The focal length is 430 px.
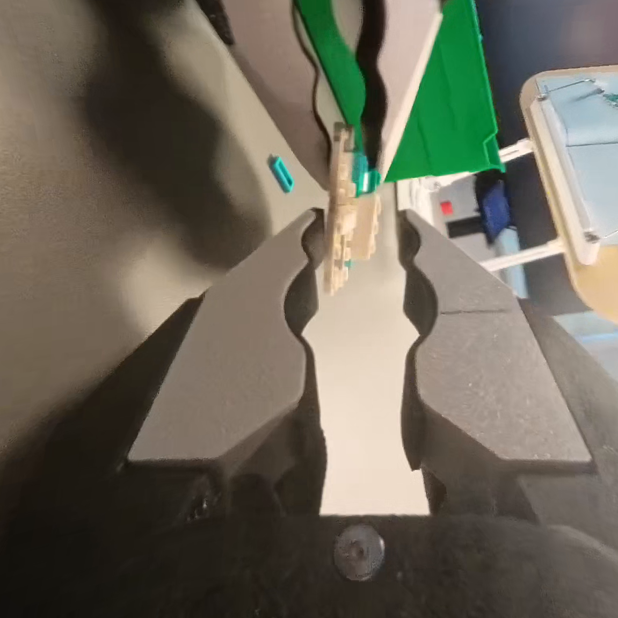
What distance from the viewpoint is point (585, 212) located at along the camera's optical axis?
357 millimetres

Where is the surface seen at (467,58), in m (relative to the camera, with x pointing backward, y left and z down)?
(-0.239, -0.100, -0.157)

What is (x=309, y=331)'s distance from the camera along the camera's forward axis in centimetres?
20.4

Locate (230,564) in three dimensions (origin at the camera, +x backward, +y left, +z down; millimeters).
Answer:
(-55, 8, 28)

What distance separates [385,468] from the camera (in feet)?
0.890

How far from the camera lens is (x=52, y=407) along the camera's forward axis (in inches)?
3.86

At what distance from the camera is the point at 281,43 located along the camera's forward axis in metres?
0.121

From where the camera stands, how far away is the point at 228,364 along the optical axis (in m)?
0.084

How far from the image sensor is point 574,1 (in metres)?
1.017

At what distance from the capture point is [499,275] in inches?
144.12

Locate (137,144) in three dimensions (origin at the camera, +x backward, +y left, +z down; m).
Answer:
(-0.124, 0.047, -0.048)

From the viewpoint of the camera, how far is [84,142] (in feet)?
0.359
